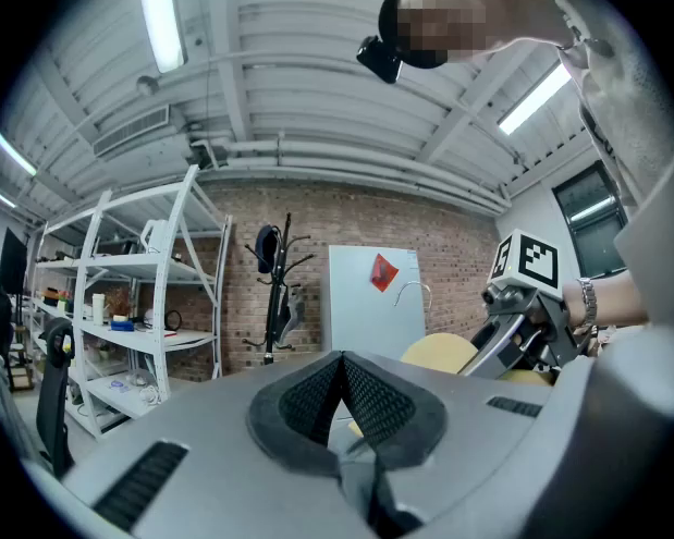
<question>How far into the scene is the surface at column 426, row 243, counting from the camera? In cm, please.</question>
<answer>171 cm.</answer>
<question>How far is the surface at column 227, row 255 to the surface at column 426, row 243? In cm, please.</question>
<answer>201 cm.</answer>
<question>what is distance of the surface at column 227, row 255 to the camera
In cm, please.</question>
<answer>126 cm.</answer>
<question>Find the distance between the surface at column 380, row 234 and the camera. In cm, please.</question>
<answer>161 cm.</answer>
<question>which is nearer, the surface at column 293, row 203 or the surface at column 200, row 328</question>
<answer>The surface at column 200, row 328.</answer>
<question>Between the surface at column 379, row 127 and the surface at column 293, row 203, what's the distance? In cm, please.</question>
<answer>118 cm.</answer>
